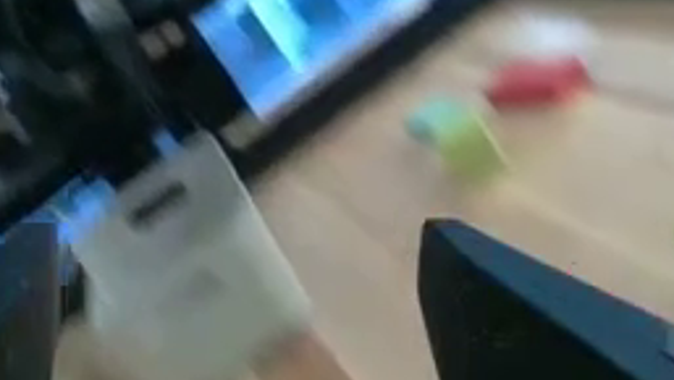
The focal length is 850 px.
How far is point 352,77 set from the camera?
32.06 inches

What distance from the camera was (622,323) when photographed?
0.083 meters

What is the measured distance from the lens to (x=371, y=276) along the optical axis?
0.541 m

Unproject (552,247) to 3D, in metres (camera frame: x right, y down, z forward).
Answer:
(0.106, 0.028, 0.471)

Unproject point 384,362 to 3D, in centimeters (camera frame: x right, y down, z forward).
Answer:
(2.1, 8.9, 46.4)

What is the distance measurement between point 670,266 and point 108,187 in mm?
433

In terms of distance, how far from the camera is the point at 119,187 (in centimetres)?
68.0

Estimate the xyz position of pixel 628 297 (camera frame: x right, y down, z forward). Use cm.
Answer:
(12.5, 4.6, 41.5)

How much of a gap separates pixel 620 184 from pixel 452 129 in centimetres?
11.7

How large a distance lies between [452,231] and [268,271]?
1.369 ft

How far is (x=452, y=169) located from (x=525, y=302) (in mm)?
488

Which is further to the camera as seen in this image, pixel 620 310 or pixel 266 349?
pixel 266 349

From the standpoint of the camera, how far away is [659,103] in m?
0.526

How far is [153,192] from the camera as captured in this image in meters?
0.655

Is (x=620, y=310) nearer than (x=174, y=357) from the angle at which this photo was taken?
Yes

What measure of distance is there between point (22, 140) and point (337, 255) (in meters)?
0.225

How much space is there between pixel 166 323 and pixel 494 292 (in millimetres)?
436

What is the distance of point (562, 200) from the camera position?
499 mm

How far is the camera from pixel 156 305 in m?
0.498

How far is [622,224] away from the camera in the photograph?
1.499 feet
